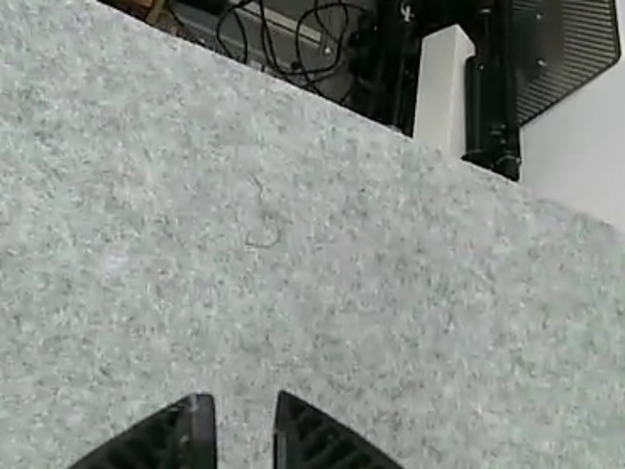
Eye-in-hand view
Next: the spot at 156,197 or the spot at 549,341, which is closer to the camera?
spot at 156,197
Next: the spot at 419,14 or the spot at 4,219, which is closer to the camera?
spot at 4,219
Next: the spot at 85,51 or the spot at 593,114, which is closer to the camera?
spot at 85,51
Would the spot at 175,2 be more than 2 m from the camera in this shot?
no
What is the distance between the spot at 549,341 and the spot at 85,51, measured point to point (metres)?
0.249
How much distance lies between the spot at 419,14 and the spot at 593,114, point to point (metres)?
0.444
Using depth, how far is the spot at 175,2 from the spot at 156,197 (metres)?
1.032
